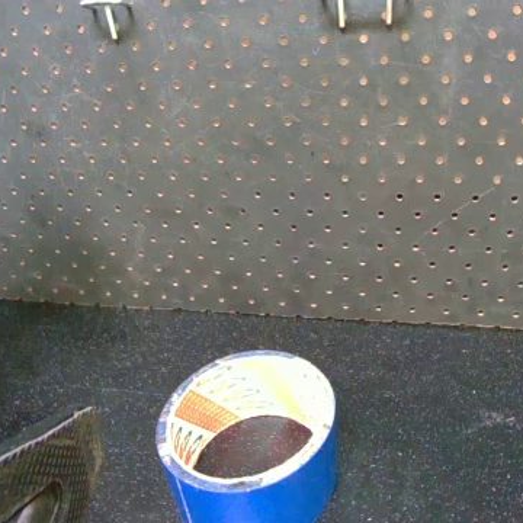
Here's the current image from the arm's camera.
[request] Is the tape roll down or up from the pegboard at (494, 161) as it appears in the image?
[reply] down
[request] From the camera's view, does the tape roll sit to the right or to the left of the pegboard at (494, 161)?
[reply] left
